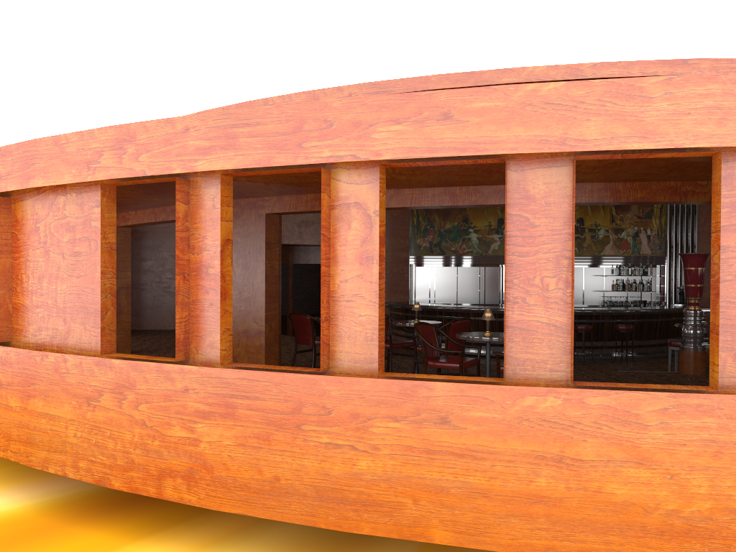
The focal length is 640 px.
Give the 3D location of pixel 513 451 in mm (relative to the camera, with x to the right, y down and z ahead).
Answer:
(920, 1051, 4031)

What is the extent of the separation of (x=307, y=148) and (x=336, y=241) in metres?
0.68

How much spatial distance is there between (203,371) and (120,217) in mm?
6102

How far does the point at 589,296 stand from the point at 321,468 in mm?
12972

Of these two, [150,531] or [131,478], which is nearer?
[131,478]

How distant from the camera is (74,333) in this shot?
19.0ft

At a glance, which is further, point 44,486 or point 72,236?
point 44,486

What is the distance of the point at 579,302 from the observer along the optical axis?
16.0m

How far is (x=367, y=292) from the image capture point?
452 cm

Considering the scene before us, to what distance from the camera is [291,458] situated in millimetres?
4508

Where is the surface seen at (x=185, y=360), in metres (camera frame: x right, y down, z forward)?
(-1.47, 0.61, 5.13)

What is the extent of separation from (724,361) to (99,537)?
4.92 metres

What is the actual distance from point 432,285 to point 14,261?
11.3 m

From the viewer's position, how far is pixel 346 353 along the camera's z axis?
458 cm

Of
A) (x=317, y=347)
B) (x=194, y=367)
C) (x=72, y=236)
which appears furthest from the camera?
(x=317, y=347)

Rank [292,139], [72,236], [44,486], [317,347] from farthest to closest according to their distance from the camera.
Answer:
[317,347], [44,486], [72,236], [292,139]

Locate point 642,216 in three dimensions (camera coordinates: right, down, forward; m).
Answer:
(6.73, -1.67, 15.59)

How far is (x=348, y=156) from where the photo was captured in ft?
14.2

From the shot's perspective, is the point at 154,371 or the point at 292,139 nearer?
the point at 292,139

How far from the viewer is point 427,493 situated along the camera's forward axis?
4.19 m

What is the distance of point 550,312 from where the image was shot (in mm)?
4180

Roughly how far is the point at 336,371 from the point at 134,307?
37.9 ft

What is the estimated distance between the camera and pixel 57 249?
5.90 meters
